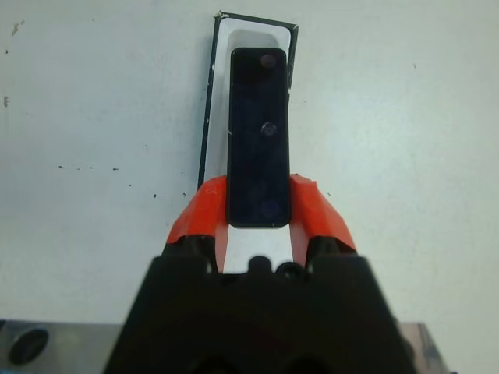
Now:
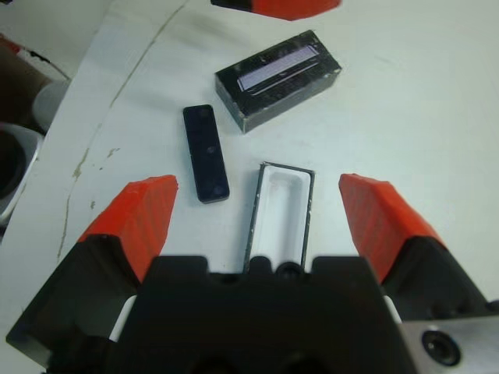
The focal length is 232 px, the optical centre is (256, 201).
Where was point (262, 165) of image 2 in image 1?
[217, 18]
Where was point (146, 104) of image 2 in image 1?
out of view
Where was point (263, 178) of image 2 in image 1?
[219, 39]
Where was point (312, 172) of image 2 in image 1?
[294, 28]
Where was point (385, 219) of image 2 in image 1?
on the gripper
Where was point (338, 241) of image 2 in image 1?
[331, 137]
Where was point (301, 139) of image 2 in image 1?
out of view
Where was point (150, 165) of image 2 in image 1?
[66, 39]
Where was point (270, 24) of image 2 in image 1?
out of view
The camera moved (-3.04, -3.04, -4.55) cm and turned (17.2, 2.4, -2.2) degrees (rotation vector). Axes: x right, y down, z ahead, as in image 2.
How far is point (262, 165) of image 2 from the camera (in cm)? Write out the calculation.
In image 1: (217, 18)
Lens distortion: small
Corrected for the turn = (217, 18) rotated by (-17.2, -2.4, 2.2) degrees = (219, 110)
Parallax in y = 110 - 165 = -55 px
Pixels from centre = 110 - 201 = -91 px
Depth = (focal length * move down - pixels from centre * move ahead) / parallax = (232 * (-3.04) - (-91) * (-4.55)) / (-55) = (-705.28 - 414.05) / (-55) = -1119.33 / (-55) = 20.4 cm
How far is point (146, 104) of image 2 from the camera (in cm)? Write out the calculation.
In image 1: out of view, so can't triangulate
Depth ≈ 22.2 cm
